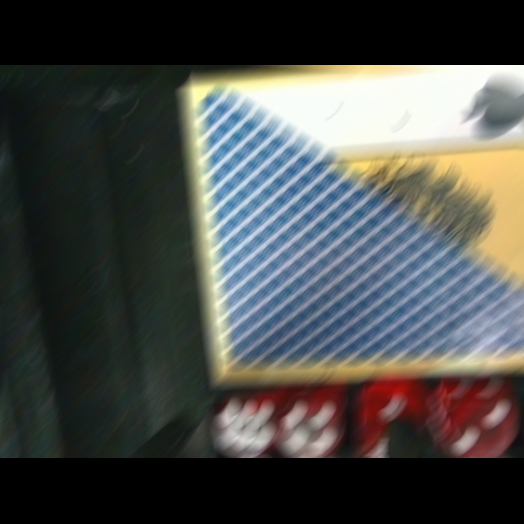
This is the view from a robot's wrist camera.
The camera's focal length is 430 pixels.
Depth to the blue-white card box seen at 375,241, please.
It's about 8.9cm away.
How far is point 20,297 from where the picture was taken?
Roughly 13.4cm.
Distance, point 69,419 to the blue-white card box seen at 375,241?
About 10.9cm apart.
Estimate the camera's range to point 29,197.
Maybe 12.4cm.
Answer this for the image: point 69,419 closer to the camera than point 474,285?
No.
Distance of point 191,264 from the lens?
Around 10.2cm.
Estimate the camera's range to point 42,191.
Somewhere near 12.4cm.
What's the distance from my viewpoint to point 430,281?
About 8.9cm.
